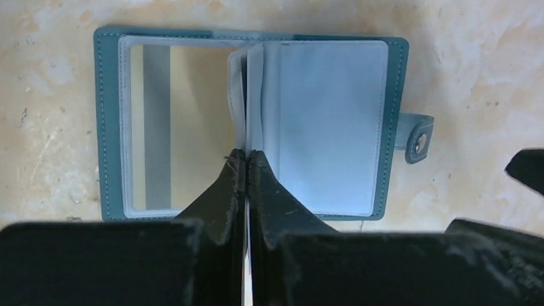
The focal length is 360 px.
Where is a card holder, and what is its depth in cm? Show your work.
Pixel: (207, 92)
Opposite edges: (98, 123), (432, 122)
Size in the image = √((432 - 98)² + (123 - 122)²) = 334 px
True size ≈ 18.7 cm
Distance = focal length × true size / size in the image = 360 × 18.7 / 334 = 20.2 cm
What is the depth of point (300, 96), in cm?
18.7
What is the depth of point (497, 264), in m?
0.032
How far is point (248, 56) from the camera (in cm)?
17.6
